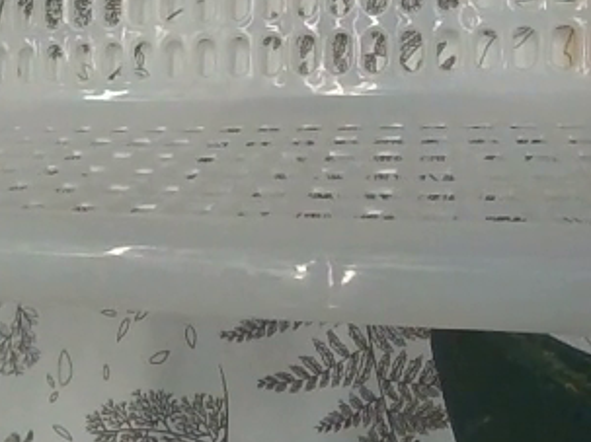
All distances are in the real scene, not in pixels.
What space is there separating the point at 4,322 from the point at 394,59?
0.14 metres

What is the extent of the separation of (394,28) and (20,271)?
0.13 m

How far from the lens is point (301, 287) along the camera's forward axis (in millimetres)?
117

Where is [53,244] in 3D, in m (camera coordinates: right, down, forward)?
(-0.040, 0.004, 0.122)

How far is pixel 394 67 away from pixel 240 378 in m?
0.10

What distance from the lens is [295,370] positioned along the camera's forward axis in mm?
224

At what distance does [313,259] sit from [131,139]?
0.10 m

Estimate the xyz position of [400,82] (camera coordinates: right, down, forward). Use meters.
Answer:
(0.028, -0.038, 0.215)

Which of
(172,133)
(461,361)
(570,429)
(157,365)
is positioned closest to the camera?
(570,429)

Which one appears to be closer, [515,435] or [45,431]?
[515,435]

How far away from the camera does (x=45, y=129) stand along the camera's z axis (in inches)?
8.42

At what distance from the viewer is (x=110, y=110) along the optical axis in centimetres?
22.2

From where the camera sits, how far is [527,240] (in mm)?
114

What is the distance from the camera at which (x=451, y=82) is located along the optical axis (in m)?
0.21

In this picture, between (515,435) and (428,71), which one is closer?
(515,435)

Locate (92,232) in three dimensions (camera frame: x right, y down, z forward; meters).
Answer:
(-0.033, 0.002, 0.123)

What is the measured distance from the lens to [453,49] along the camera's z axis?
0.21m

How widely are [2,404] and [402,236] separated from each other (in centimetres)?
17.4

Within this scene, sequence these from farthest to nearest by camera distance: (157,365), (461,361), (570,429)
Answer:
(157,365)
(461,361)
(570,429)

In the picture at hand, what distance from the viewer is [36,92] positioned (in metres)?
0.23

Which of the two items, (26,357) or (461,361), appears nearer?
(461,361)

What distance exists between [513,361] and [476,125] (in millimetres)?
94

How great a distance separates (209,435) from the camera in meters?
0.23
